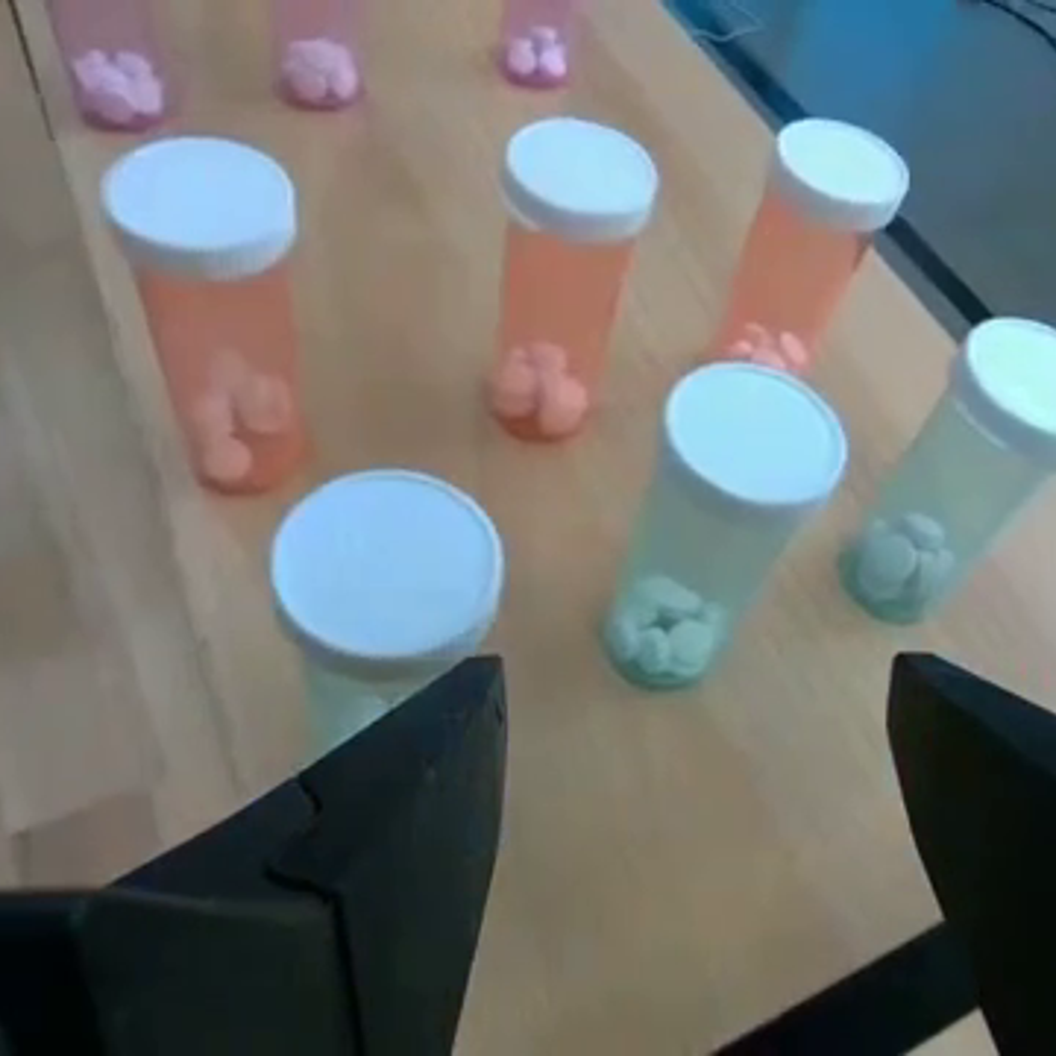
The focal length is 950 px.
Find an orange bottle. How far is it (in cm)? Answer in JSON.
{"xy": [198, 192], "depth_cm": 14.0}
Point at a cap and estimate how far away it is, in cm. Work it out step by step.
Position in the image: (843, 174)
Opposite edges: (776, 144), (900, 205)
Span in the image = √((900 − 776)² + (205 − 144)²) = 138 px
Real span ≈ 2.6 cm
Depth = focal length × real span / span in the image = 950 × 2.6 / 138 = 17.9 cm
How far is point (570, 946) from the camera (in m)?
0.149
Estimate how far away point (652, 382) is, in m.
0.222
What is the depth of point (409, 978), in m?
0.071
